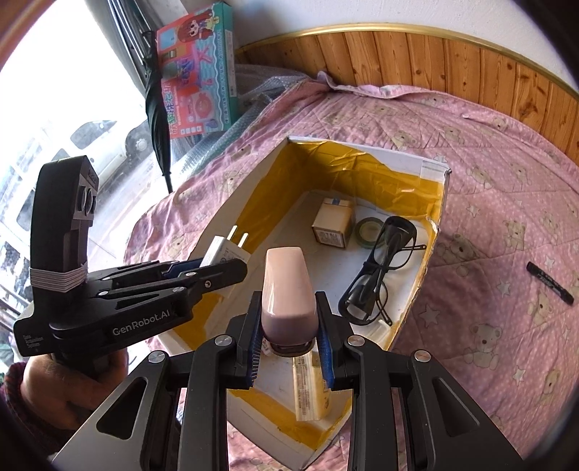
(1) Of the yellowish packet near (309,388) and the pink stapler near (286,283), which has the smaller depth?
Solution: pink stapler
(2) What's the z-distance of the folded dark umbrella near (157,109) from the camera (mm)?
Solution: 524
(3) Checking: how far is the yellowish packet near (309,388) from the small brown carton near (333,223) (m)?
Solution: 0.20
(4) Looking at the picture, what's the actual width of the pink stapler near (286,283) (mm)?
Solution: 23
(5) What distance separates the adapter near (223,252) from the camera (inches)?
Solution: 7
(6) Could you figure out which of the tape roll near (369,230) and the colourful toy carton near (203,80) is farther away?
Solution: colourful toy carton
